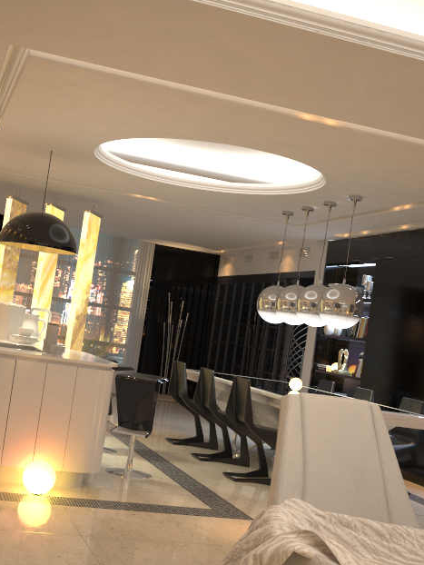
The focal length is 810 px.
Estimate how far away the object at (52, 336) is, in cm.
583.8
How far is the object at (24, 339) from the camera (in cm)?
683.8
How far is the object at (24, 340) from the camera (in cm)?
683.8
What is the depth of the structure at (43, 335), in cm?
603.8
